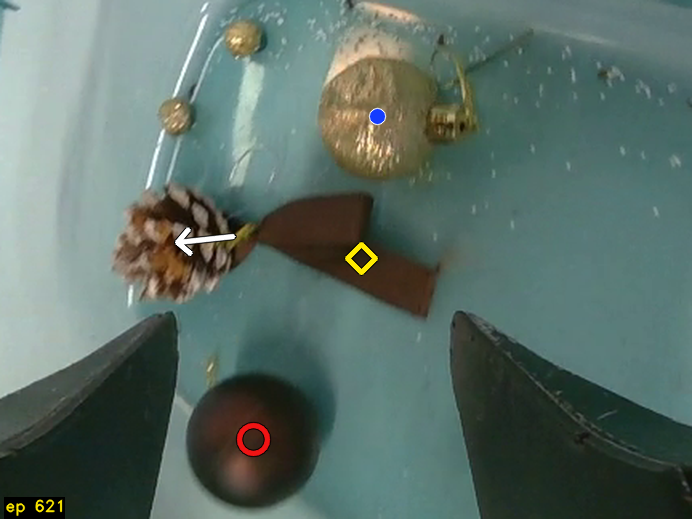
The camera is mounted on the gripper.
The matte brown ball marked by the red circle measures 45 mm across.
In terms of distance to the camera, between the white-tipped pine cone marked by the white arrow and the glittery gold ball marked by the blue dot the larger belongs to the white-tipped pine cone.
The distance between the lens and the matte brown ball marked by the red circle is 204 mm.
